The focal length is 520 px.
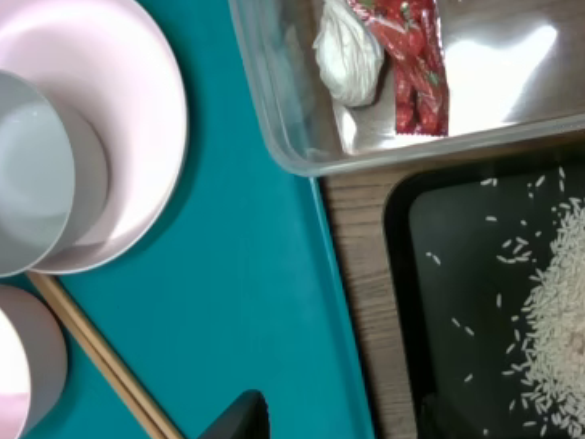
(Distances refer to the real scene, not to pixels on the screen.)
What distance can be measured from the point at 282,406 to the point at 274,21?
0.222 metres

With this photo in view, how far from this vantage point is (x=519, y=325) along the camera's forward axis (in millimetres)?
279

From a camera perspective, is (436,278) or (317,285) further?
(317,285)

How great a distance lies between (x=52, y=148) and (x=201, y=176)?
0.340 feet

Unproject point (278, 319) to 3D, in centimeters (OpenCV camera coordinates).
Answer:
(-0.8, 6.1, 32.3)

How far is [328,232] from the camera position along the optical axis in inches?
11.80

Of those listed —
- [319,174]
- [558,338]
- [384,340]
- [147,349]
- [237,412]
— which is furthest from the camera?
[147,349]

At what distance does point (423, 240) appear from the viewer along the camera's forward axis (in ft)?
0.966

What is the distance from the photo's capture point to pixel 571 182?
0.269 m

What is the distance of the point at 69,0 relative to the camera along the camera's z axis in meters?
0.343

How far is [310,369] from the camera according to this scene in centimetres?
31.7

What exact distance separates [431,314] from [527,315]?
53mm

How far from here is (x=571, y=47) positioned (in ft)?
0.882

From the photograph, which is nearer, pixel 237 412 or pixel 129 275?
pixel 237 412

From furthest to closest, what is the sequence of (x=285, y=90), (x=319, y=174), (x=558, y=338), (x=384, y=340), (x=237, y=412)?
(x=384, y=340)
(x=558, y=338)
(x=285, y=90)
(x=319, y=174)
(x=237, y=412)

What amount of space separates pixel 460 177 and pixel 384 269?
0.224ft

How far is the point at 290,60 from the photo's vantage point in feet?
0.982

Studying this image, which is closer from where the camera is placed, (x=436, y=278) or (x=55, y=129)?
(x=436, y=278)

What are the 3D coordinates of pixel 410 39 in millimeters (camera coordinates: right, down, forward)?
(61, -92, 263)

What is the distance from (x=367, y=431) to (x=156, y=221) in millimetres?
184

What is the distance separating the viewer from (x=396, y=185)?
0.289 meters

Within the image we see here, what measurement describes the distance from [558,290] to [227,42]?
24.2cm

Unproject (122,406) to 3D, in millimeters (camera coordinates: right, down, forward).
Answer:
(-112, 125, 357)
